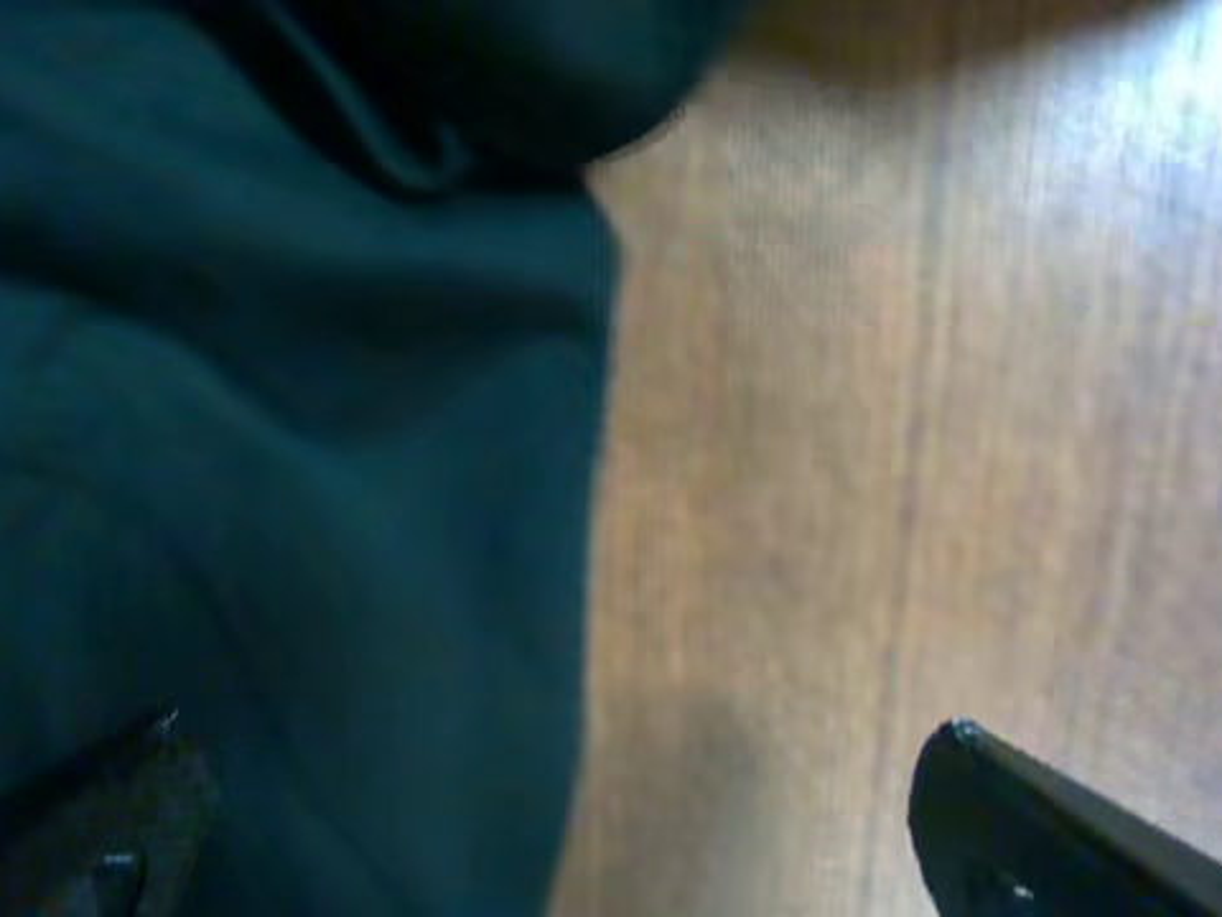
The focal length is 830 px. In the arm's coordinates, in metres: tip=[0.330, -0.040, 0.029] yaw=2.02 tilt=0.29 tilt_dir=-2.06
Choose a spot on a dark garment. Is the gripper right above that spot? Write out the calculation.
Dark garment: pixel (250, 284)
Spot straight below the gripper: (600, 624)
Gap right in the image ≈ -0.054 m
Gap up in the image ≈ 0.053 m
Image right, in the arm's axes = (cos(yaw), sin(yaw)) = (cos(2.02), sin(2.02)) = (-0.434, 0.901)
Image up, in the arm's axes = (-sin(yaw), cos(yaw)) = (-0.901, -0.434)
Move = gap right × image right + gap up × image up = -0.054 × (-0.434, 0.901) + 0.053 × (-0.901, -0.434) = (-0.024, -0.072) m
Target = tip + move = (0.330, -0.040) + (-0.024, -0.072) = (0.306, -0.112) m
Length of the move = √((-0.024)² + (-0.072)²) = 0.076 m
Lined up (within 0.02 m)? 0.076 ≥ 0.02, so no
